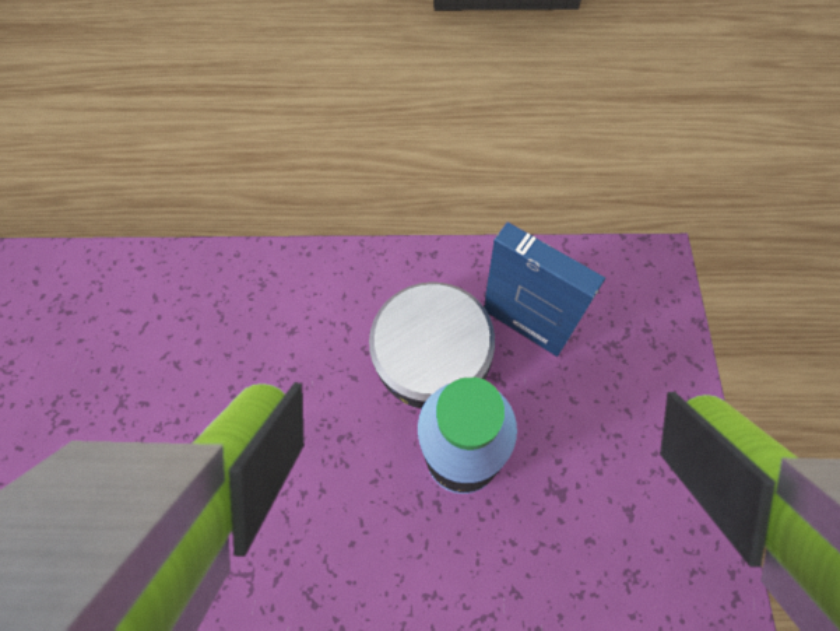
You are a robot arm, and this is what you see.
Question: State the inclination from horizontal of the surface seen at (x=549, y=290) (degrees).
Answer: 90

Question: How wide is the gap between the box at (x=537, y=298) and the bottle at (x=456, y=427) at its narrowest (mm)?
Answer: 70

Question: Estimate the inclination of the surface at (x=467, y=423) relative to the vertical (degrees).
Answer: 90

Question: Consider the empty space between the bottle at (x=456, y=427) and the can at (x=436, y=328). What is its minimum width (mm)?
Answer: 6

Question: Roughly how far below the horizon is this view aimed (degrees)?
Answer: 68

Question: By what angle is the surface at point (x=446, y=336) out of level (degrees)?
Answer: 0

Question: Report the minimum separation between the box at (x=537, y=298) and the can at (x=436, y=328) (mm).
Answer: 7

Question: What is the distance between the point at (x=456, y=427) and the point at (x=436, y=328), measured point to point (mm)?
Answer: 134

